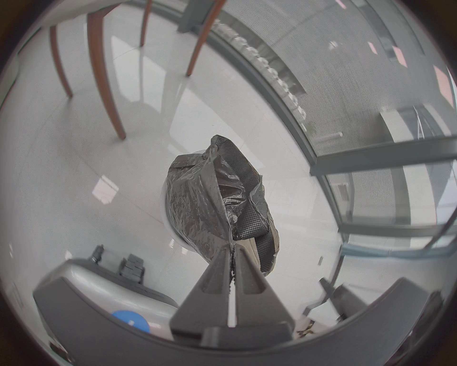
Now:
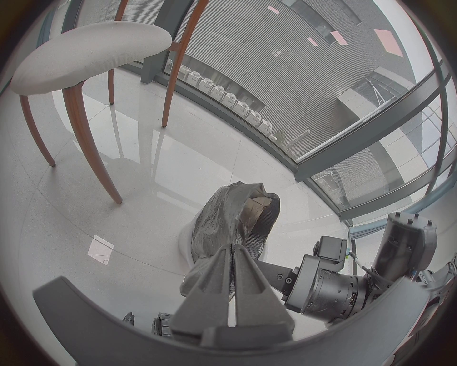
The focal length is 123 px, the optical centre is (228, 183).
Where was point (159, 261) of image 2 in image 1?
[144, 202]
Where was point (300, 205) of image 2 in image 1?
[305, 199]
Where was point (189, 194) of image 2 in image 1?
[193, 147]
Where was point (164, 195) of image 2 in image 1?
[168, 140]
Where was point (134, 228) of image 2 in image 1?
[129, 164]
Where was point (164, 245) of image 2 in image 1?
[153, 188]
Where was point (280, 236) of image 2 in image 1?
[273, 220]
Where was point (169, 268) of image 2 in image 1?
[152, 212]
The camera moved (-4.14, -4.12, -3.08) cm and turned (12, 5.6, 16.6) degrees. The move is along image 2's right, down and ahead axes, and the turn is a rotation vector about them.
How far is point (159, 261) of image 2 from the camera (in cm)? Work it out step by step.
Same point in image 1: (144, 202)
Lens distortion: too large to triangulate
Depth by eye ≈ 32.9 cm
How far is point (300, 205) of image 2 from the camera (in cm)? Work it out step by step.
Same point in image 1: (305, 199)
Lens distortion: too large to triangulate
Depth by eye ≈ 93.8 cm
